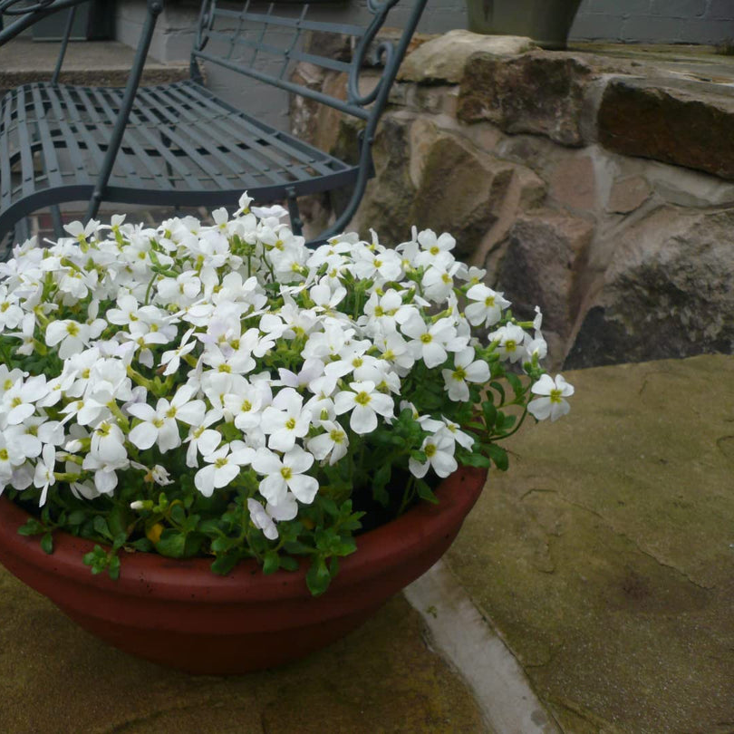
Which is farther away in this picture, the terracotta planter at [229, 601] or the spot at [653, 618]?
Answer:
The spot at [653, 618].
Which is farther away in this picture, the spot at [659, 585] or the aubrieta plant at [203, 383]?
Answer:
The spot at [659, 585].
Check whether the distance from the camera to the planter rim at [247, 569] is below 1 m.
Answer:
Yes.
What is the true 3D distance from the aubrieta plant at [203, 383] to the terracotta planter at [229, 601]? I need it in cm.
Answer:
12.3 cm.
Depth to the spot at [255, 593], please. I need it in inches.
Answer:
25.0 in.
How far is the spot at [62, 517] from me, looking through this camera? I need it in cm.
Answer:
66.6 cm.
